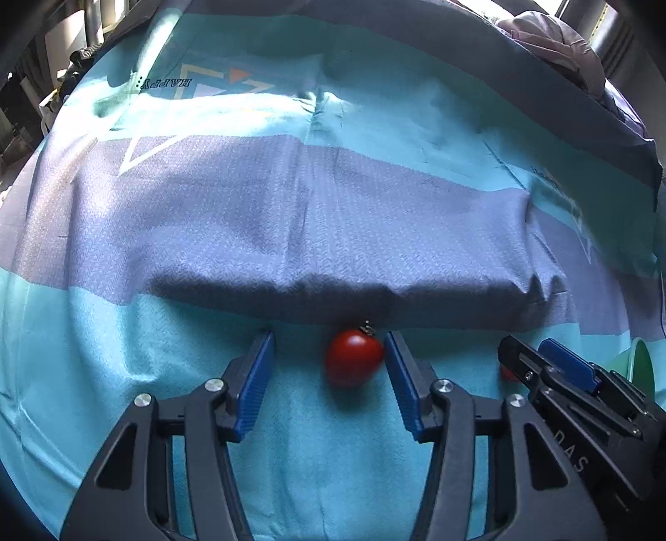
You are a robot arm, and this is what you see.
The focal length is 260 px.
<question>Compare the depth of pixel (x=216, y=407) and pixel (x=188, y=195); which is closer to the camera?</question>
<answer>Pixel (x=216, y=407)</answer>
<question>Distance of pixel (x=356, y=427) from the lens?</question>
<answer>Approximately 115 millimetres</answer>
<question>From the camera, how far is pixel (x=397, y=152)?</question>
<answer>Approximately 217 millimetres</answer>
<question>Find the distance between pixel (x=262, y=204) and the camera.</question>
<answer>Approximately 149 millimetres</answer>
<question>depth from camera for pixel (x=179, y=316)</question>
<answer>Approximately 102 millimetres</answer>
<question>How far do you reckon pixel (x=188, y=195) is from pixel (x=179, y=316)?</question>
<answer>Approximately 95 millimetres</answer>
